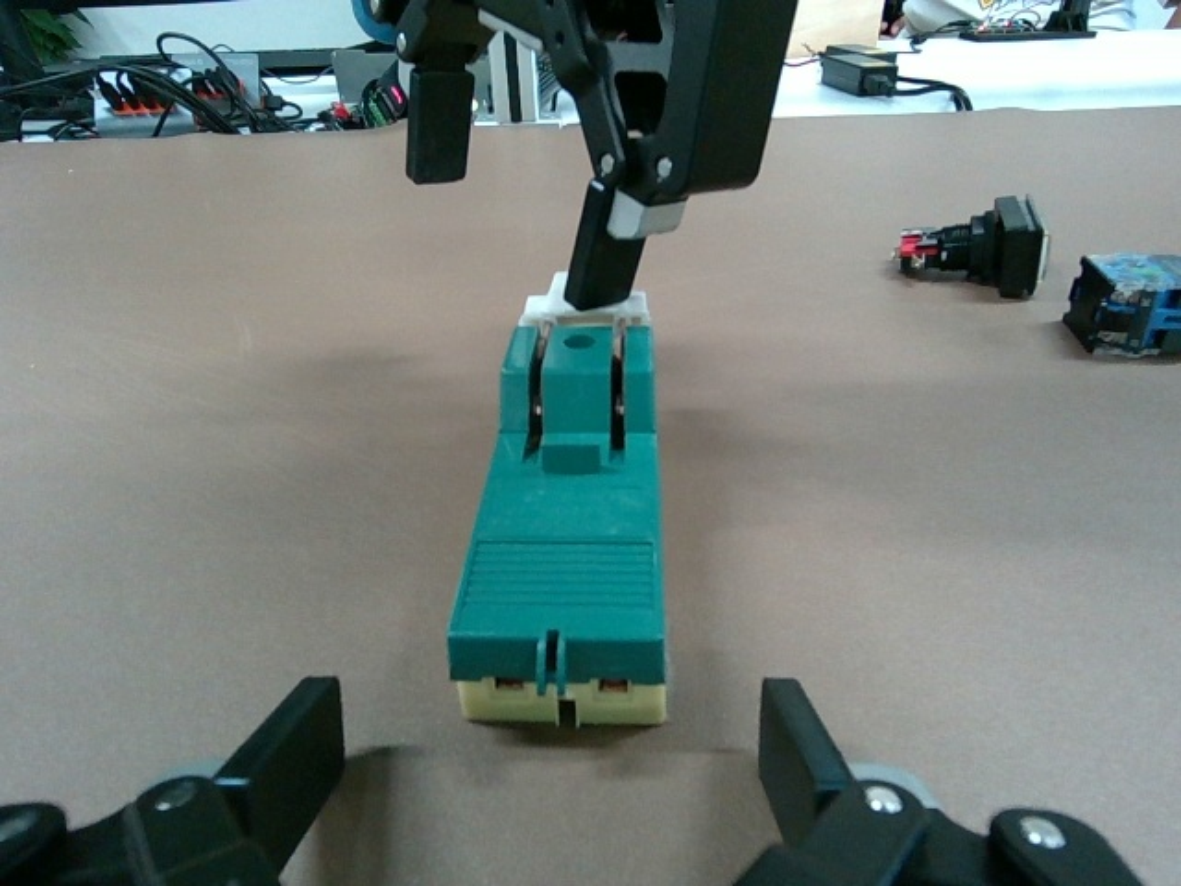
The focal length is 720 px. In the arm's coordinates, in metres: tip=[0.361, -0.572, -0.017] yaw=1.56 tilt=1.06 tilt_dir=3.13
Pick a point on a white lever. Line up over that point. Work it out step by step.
White lever: pixel (633, 311)
Where the gripper would land: (551, 721)
Error right in the picture ~ 0.025 m
Error up in the picture ~ 0.101 m
Picture right, in the arm's axes = (cos(yaw), sin(yaw)) = (cos(1.56), sin(1.56)) = (0.011, 1.000)
Picture up, in the arm's axes = (-sin(yaw), cos(yaw)) = (-1.000, 0.011)
Move = error right * picture right + error up * picture up = 0.025 * (0.011, 1.000) + 0.101 * (-1.000, 0.011) = (-0.101, 0.026) m
New position = tip + move = (0.361, -0.572) + (-0.101, 0.026) = (0.260, -0.546) m
Distance to move = sqrt((-0.101)**2 + 0.026**2) = 0.104 m
Already lined up (within 0.02 m)? 0.104 >= 0.02, so no
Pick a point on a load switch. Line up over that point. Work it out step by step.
Load switch: pixel (561, 538)
Where the gripper would land: (551, 721)
Error right in the picture ~ 0.005 m
Error up in the picture ~ 0.020 m
Picture right, in the arm's axes = (cos(yaw), sin(yaw)) = (cos(1.56), sin(1.56)) = (0.011, 1.000)
Picture up, in the arm's axes = (-sin(yaw), cos(yaw)) = (-1.000, 0.011)
Move = error right * picture right + error up * picture up = 0.005 * (0.011, 1.000) + 0.020 * (-1.000, 0.011) = (-0.020, 0.005) m
New position = tip + move = (0.361, -0.572) + (-0.020, 0.005) = (0.341, -0.567) m
Distance to move = sqrt((-0.020)**2 + 0.005**2) = 0.021 m
Already lined up (within 0.02 m)? 0.021 >= 0.02, so no
